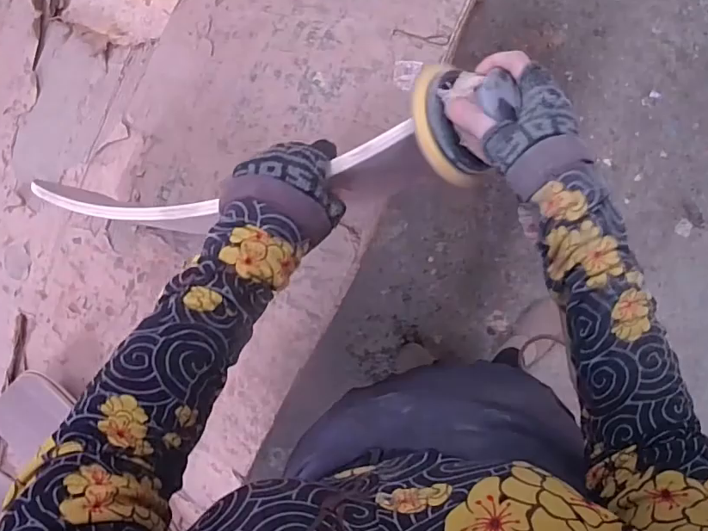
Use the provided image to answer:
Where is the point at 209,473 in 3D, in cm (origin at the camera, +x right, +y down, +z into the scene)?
(-20.1, 30.0, 69.9)

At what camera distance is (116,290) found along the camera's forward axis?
74.4cm

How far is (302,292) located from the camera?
0.668m

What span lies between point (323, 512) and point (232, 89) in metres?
0.573

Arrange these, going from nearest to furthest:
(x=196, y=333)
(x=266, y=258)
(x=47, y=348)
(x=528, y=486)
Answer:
(x=528, y=486) → (x=196, y=333) → (x=266, y=258) → (x=47, y=348)

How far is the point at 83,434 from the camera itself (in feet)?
1.030

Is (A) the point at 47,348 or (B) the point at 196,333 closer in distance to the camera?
(B) the point at 196,333

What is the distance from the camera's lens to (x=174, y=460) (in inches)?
14.49

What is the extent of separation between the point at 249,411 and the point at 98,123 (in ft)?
1.646

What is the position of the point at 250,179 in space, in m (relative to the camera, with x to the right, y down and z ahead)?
(-0.091, -0.076, 0.459)

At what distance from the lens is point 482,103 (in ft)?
1.370

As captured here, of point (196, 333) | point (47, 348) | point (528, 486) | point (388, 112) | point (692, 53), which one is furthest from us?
point (692, 53)

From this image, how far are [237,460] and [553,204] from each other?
53.6 cm

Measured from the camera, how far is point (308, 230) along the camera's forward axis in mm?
463

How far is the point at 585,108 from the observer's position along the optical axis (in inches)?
51.54

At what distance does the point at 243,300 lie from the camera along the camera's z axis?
1.392ft

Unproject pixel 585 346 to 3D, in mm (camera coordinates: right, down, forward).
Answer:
(186, 64, 392)

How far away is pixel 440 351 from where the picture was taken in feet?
4.612

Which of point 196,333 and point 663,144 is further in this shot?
point 663,144

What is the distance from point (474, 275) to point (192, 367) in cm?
110.5

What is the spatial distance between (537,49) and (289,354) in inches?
44.65

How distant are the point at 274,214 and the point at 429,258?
39.82 inches

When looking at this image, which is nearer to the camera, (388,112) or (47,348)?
(388,112)
